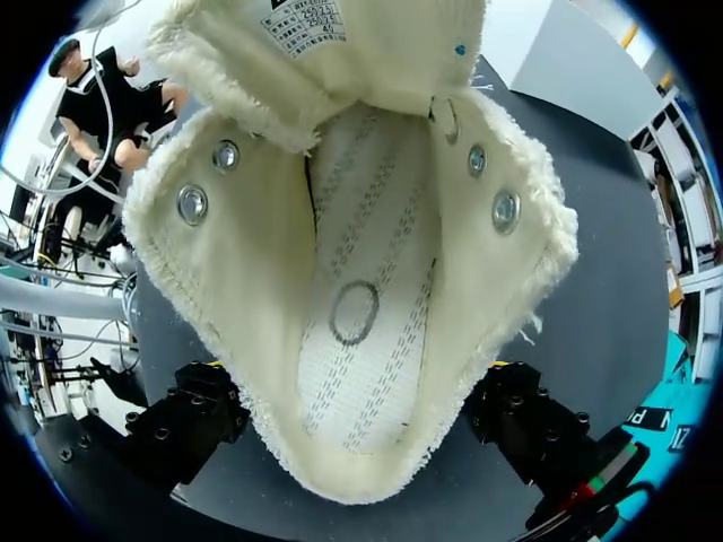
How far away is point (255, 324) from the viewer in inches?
3.04

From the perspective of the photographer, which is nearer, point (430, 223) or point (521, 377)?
point (521, 377)

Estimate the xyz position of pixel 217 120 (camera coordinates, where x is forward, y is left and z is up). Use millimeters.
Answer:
(46, 38, 39)

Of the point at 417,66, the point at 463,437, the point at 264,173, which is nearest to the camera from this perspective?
the point at 417,66

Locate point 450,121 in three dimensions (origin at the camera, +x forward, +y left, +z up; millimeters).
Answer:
(63, -29, 47)

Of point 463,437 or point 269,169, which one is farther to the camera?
point 463,437

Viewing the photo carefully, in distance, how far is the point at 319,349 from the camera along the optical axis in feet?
0.375

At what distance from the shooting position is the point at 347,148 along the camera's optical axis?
137mm

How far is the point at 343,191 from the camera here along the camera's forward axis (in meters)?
0.131

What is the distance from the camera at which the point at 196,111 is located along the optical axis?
171 mm

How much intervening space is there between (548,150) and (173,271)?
25.7 centimetres

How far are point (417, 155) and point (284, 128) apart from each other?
0.317 ft

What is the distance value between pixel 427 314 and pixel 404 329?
1.4cm

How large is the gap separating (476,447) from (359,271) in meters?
0.140

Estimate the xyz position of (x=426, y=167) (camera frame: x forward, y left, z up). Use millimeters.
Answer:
(132, -39, 60)

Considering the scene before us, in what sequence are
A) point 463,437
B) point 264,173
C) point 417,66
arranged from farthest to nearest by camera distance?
1. point 463,437
2. point 264,173
3. point 417,66

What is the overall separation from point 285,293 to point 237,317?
0.108ft

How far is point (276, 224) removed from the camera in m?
0.090

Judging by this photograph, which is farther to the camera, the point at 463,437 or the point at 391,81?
the point at 463,437

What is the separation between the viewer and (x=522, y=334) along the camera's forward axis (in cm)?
12.1

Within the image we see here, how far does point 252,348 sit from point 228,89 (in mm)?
80

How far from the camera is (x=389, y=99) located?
0.273 feet

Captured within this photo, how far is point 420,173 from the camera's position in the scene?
0.131m
